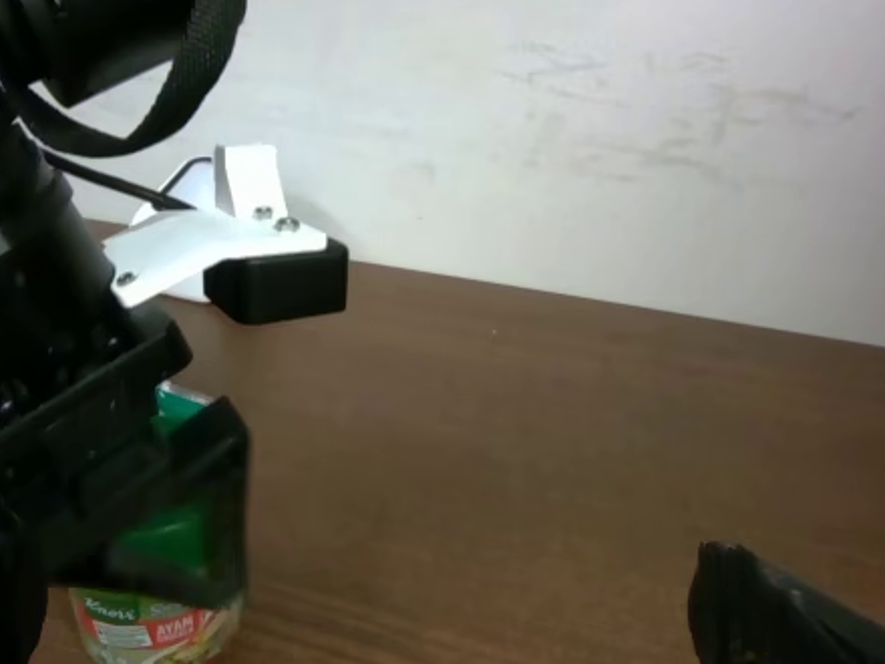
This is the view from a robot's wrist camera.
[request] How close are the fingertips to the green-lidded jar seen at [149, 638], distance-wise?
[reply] 0.172 m
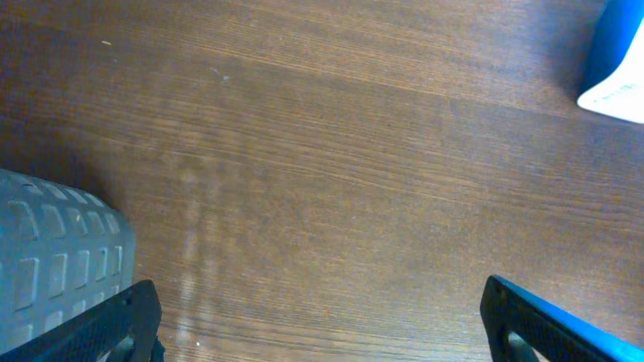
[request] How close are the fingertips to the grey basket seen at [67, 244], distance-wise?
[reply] 0.196 m
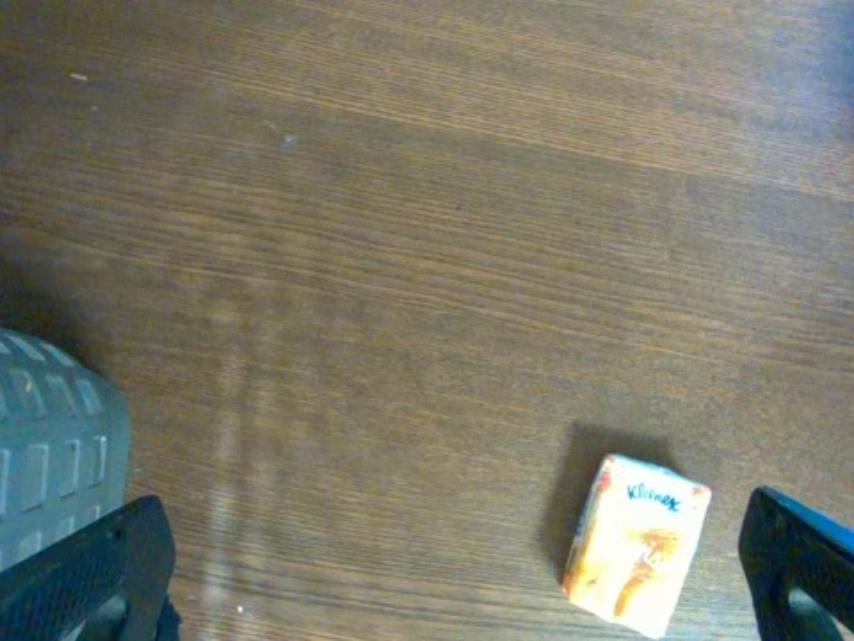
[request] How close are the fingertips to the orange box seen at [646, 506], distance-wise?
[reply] 0.222 m
